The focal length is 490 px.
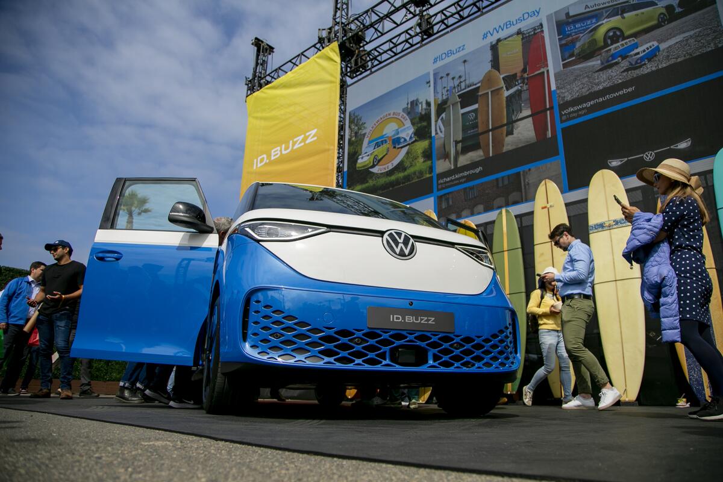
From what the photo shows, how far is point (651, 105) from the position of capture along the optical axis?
5215mm

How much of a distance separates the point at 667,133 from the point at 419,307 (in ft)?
14.0

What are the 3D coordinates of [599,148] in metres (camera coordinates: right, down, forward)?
(2.70, -1.05, 5.54)

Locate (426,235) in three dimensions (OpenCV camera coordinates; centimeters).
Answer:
(33, -3, 245)

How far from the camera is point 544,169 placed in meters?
5.98

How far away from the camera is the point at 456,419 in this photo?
2.50m

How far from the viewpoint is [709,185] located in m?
4.60

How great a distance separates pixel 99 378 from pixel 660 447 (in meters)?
8.86

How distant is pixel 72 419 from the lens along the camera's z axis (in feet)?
6.59

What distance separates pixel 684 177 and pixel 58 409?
3.56 metres

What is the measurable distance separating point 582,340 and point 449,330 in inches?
84.6

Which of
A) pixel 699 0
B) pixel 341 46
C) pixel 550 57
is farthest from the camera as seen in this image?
pixel 341 46

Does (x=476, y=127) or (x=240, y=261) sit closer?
(x=240, y=261)

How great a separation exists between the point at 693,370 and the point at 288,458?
467 centimetres

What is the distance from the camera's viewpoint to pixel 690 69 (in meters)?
4.98

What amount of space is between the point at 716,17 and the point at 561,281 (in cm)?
339

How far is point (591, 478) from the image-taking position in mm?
888

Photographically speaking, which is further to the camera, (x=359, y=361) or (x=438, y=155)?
(x=438, y=155)

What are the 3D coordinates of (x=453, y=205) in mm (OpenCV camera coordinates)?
(1330, -516, 7027)

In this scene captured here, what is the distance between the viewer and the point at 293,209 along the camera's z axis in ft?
8.07

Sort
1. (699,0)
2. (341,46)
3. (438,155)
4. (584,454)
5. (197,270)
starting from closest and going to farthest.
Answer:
1. (584,454)
2. (197,270)
3. (699,0)
4. (438,155)
5. (341,46)

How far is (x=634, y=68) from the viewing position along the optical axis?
5418mm

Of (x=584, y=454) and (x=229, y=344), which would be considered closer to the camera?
(x=584, y=454)
